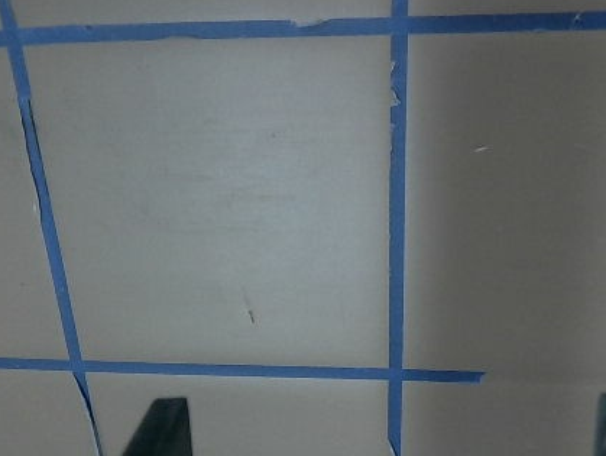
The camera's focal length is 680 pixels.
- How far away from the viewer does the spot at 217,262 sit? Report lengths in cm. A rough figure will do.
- About 47 cm.
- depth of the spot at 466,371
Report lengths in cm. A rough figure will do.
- About 47 cm.
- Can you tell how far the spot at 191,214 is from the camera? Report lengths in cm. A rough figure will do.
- About 46 cm.
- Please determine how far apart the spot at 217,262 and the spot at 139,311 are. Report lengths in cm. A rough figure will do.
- About 7 cm.
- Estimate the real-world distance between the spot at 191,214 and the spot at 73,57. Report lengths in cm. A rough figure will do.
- About 12 cm.
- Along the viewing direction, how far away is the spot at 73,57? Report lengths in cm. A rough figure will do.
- About 43 cm.
